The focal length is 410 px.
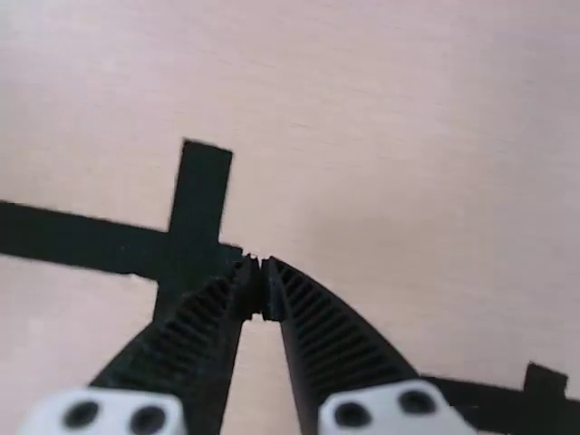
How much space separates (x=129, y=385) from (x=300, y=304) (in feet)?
0.145

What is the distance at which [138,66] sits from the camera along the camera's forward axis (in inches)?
5.83

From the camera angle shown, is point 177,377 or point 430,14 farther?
point 430,14

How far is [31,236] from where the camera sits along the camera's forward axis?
0.481ft

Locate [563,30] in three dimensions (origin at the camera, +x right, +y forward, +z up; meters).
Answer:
(0.110, 0.161, 0.072)

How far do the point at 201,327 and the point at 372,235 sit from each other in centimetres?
8.2

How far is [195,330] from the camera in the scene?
3.81 inches

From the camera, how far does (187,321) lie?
3.94 inches

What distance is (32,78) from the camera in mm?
145

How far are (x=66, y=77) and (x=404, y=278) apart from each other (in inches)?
5.68

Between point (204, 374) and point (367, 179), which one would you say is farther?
point (367, 179)

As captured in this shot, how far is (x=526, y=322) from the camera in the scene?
0.540 feet

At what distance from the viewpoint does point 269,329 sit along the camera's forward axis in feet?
0.510

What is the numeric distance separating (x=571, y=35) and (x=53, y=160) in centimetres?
20.2

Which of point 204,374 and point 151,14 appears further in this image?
point 151,14

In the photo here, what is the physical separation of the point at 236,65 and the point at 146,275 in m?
0.084

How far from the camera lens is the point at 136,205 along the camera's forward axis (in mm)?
149

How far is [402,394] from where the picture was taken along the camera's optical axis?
79 millimetres

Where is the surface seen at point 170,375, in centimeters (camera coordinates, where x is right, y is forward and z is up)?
(-2.3, 8.4, -3.3)

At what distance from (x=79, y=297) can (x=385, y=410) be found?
0.387ft

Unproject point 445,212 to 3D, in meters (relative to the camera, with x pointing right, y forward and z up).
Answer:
(0.062, 0.160, 0.000)
